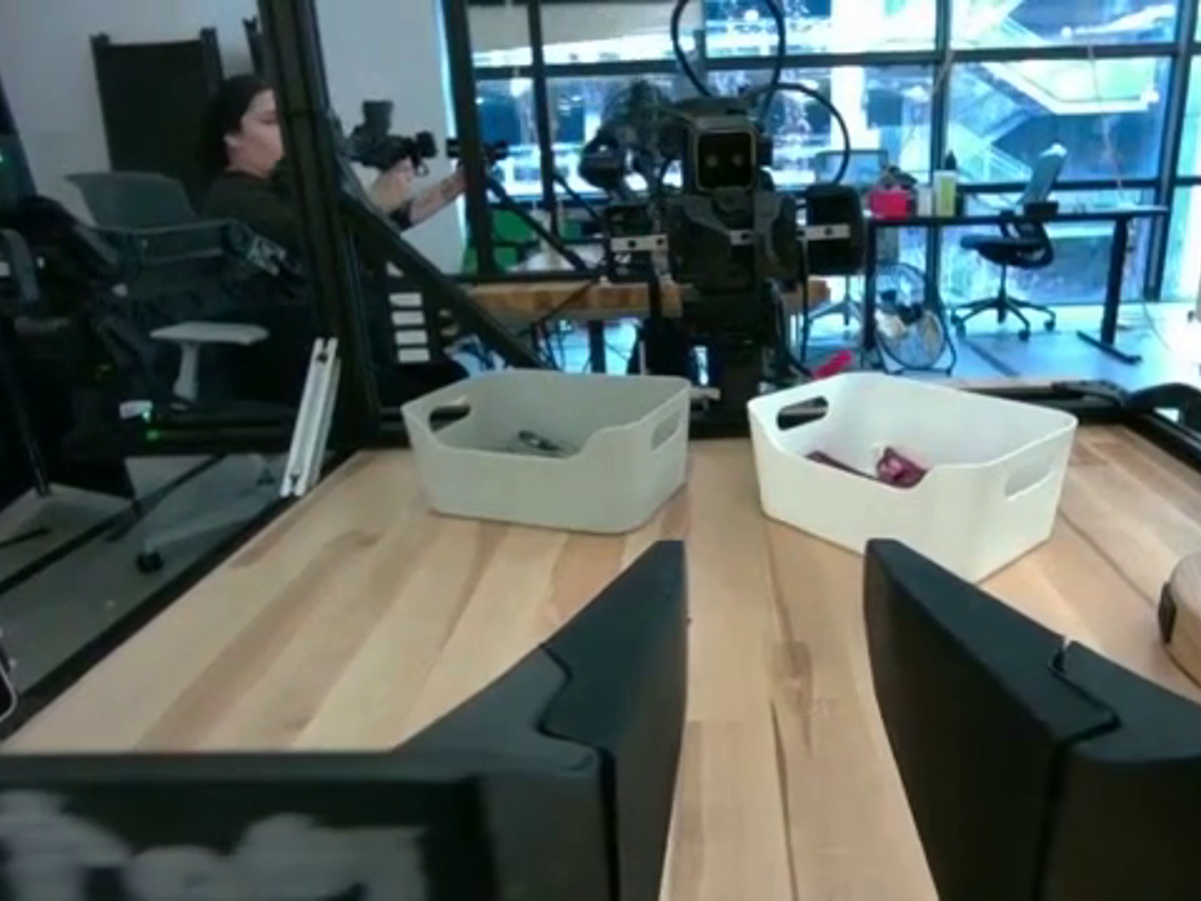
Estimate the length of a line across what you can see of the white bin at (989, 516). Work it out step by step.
Physical span ~ 20.2 cm
Edge pixels: (754, 440), (1058, 504)
Span in the image = sqrt((1058 - 754)**2 + (504 - 440)**2) = 311 px
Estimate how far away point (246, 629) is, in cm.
46.6
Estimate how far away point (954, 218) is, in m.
3.914
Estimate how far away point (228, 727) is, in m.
0.383
